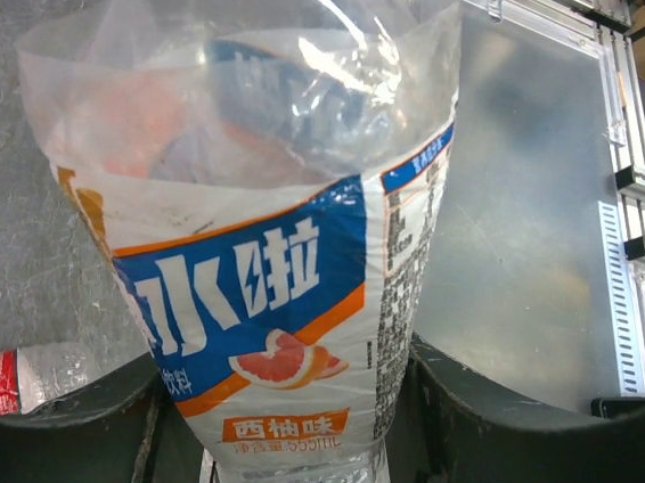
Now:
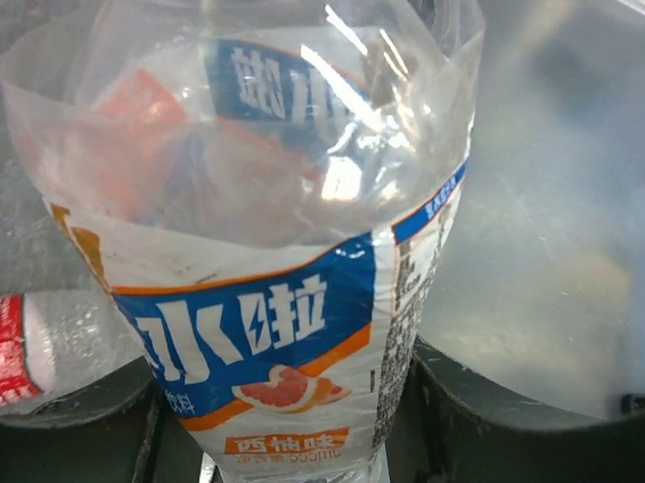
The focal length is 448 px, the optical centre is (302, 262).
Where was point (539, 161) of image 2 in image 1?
[492, 187]
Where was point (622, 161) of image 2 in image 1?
[569, 181]
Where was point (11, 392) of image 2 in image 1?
hidden
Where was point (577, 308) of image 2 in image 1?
[540, 321]
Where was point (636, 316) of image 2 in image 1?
[597, 323]
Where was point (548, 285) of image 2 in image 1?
[511, 301]
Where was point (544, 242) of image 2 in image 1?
[503, 261]
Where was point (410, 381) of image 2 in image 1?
on the gripper
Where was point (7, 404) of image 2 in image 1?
hidden
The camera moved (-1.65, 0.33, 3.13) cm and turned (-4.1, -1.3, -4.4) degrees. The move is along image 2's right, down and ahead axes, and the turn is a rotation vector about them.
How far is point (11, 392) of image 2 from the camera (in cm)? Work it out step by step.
In image 1: hidden, so can't triangulate
Depth by eye ≈ 28.0 cm
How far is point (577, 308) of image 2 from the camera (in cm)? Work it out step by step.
In image 1: (540, 321)
Lens distortion: small
With the camera's turn undone = (540, 321) rotated by (4.1, 1.3, 4.4) degrees = (547, 308)
Shift in x = 547 - 577 = -30 px
Pixels from centre = 547 - 302 = 245 px
Depth = (focal length · move right - pixels from centre · move ahead) / shift = (448 · (-1.65) - 245 · 3.13) / (-30) = (-739.2 - 766.85) / (-30) = -1506.05 / (-30) = 50.2 cm
